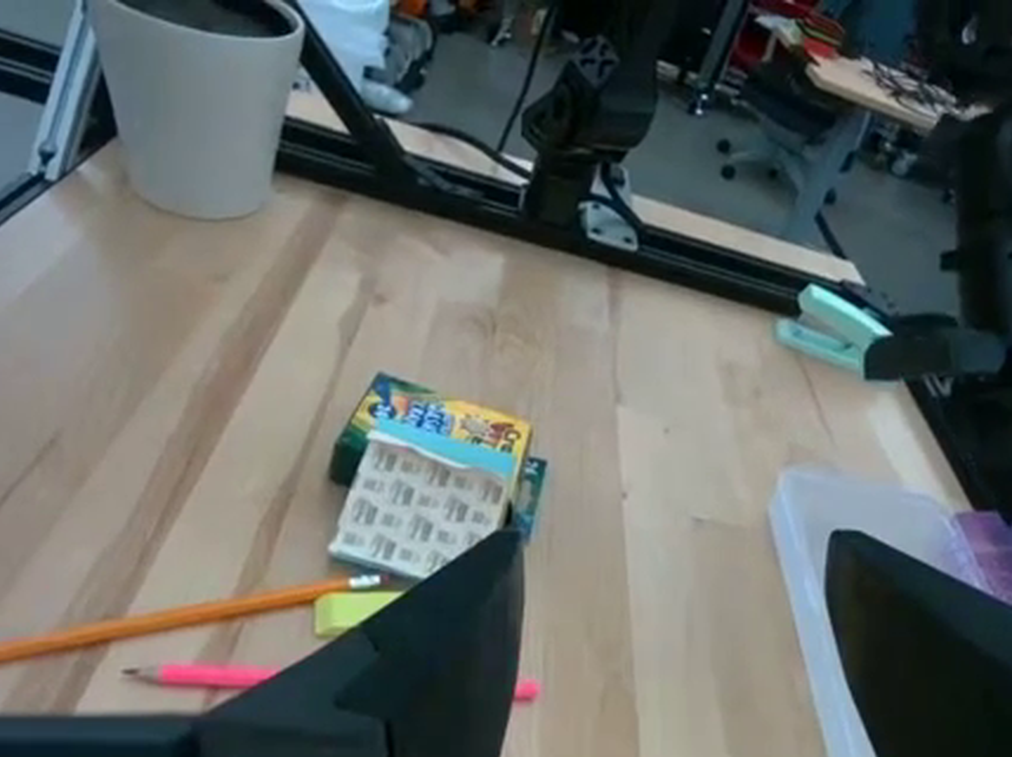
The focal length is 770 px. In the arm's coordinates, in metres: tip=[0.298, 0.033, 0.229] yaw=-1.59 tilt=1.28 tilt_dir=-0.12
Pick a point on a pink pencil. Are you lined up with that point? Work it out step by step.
Pink pencil: at (175, 673)
Going straight down, the gripper lands: below the image
Gap right in the image: about -0.120 m
Gap up in the image: about 0.108 m
Image right, in the arm's axes = (cos(yaw), sin(yaw)) = (cos(-1.59), sin(-1.59)) = (-0.019, -1.000)
Image up, in the arm's axes = (-sin(yaw), cos(yaw)) = (1.000, -0.019)
Move = gap right * image right + gap up * image up = -0.120 * (-0.019, -1.000) + 0.108 * (1.000, -0.019) = (0.110, 0.118) m
Target = tip + move = (0.298, 0.033) + (0.110, 0.118) = (0.408, 0.151) m
Length of the move = sqrt(0.110^2 + 0.118^2) = 0.161 m
Lined up (within 0.02 m)? 0.161 >= 0.02, so no
